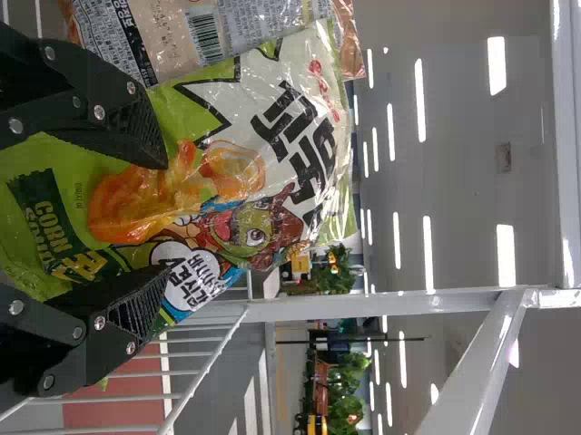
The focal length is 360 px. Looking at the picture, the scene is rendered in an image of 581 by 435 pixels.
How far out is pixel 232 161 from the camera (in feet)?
0.569

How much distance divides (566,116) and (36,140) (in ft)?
1.133

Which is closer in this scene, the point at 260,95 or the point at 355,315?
the point at 260,95

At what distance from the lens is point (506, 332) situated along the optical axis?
190mm

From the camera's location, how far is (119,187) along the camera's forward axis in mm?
167

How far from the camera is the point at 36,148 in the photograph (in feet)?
0.528

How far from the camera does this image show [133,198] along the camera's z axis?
0.542 ft

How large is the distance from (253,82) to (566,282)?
0.902 feet

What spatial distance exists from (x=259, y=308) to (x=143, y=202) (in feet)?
0.487

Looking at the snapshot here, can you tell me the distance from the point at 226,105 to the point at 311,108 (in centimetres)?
4.6

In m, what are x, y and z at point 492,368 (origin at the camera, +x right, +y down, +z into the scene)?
(0.083, 0.065, 0.149)

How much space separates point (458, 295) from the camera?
0.916 ft

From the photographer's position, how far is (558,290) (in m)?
0.273

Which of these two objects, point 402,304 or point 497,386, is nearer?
point 497,386

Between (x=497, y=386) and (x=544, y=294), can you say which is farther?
(x=544, y=294)

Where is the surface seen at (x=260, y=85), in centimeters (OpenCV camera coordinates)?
(-1.7, -6.6, 18.1)

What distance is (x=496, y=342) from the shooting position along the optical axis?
0.176 metres

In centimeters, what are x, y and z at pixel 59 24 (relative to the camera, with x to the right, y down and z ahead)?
(-14.5, -11.8, 21.9)

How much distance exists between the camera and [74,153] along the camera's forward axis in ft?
0.540

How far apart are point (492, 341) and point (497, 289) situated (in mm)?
117

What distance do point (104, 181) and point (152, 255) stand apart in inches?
1.64
